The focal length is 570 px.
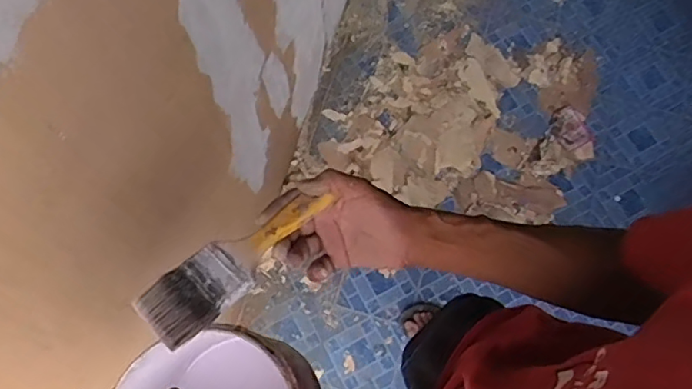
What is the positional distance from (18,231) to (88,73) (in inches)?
6.67

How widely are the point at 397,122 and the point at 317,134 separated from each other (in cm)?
23.8

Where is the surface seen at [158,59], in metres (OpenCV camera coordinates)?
(-0.233, -0.168, 0.707)

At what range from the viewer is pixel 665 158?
1670mm

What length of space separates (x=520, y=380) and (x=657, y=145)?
1.507 metres

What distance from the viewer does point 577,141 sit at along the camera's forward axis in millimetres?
1680

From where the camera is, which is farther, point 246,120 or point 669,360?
point 246,120

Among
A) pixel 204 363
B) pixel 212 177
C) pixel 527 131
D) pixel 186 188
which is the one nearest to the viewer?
pixel 204 363

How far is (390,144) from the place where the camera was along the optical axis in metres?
1.645

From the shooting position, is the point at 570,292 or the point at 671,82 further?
the point at 671,82

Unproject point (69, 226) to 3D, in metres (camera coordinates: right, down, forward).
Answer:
(-0.300, 0.035, 0.617)

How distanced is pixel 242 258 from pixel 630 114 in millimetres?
1574

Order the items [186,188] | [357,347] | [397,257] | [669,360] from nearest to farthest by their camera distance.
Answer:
[669,360] < [397,257] < [186,188] < [357,347]

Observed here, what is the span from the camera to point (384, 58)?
1.745 meters

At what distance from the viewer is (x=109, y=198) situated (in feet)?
2.218

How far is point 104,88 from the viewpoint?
618 millimetres

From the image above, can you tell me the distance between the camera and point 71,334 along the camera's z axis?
677mm

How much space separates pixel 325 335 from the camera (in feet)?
4.937

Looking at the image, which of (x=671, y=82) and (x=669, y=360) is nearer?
(x=669, y=360)

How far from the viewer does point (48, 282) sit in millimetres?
604

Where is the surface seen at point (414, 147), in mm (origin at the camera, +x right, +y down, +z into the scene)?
(195, -133, 1631)

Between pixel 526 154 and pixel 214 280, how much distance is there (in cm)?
135.5

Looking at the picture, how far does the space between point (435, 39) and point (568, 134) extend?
0.498m
